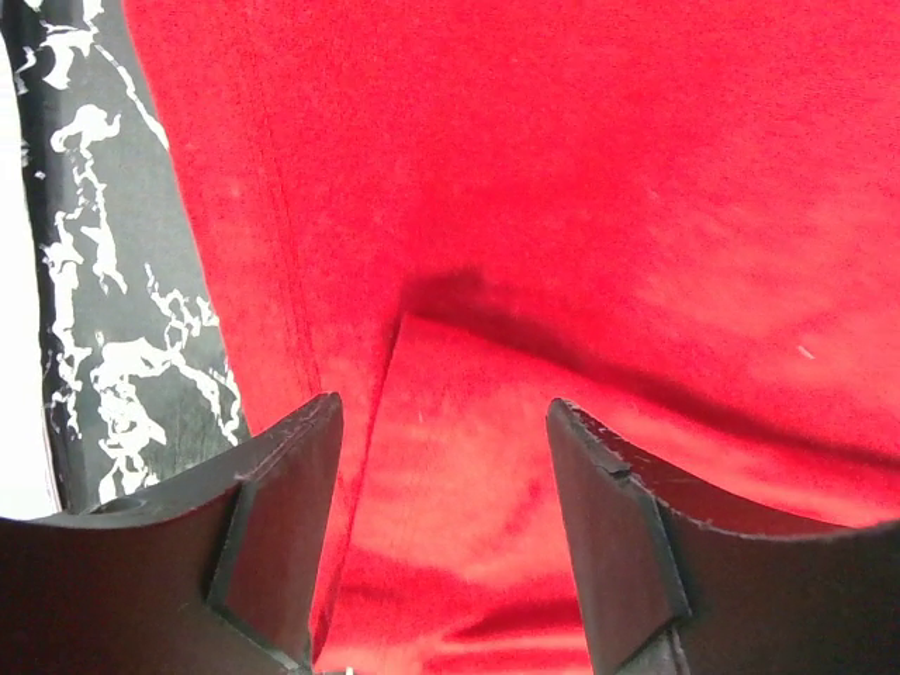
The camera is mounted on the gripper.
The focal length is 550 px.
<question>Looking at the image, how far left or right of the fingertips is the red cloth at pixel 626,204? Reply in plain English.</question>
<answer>In the left-right direction, the red cloth at pixel 626,204 is displaced from the claw by 5.1 cm to the right.</answer>
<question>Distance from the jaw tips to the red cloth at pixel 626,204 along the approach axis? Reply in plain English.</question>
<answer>Moving straight along its axis, the tool tip reaches the level of the red cloth at pixel 626,204 after 4.9 cm.</answer>
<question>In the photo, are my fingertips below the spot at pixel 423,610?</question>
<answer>No.</answer>
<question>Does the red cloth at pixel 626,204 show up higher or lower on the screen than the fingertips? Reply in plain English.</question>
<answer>The red cloth at pixel 626,204 is higher in the picture.</answer>
